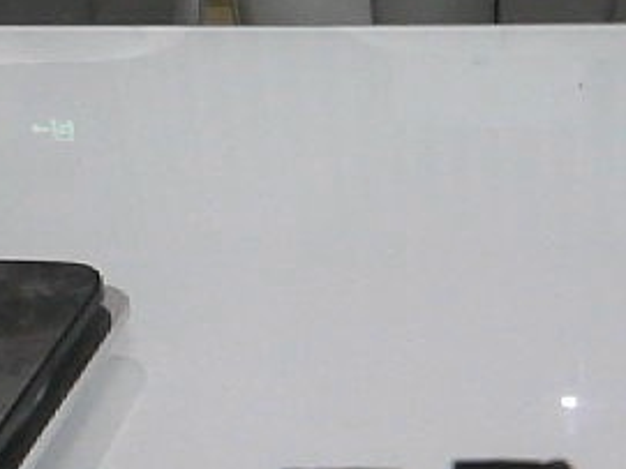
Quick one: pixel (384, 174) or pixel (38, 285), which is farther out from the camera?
pixel (384, 174)
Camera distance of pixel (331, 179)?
63.2 centimetres
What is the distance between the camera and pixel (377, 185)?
61.9 centimetres
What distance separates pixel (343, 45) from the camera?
84.5 centimetres
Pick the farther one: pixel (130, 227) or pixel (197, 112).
pixel (197, 112)
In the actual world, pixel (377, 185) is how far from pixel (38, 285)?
21.7 centimetres
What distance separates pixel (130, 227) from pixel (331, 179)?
11.4 centimetres
